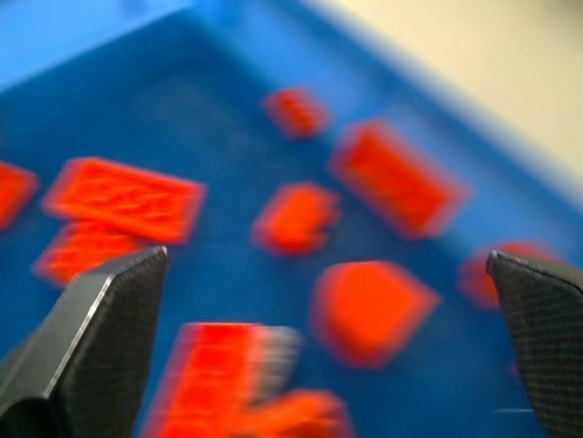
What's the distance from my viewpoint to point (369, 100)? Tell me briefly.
Seen from the camera, point (369, 100) lies at a depth of 22.4 centimetres.
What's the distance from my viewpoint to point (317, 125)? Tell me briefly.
Seen from the camera, point (317, 125) lies at a depth of 24.1 centimetres.
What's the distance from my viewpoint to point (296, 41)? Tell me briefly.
Seen from the camera, point (296, 41) lies at a depth of 24.2 centimetres.
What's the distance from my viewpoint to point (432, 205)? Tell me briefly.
Seen from the camera, point (432, 205) lies at a depth of 20.8 centimetres.
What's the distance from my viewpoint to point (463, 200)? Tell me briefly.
Seen from the camera, point (463, 200) lies at a depth of 21.1 centimetres.
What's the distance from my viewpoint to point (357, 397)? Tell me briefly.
Seen from the camera, point (357, 397) lies at a depth of 17.3 centimetres.
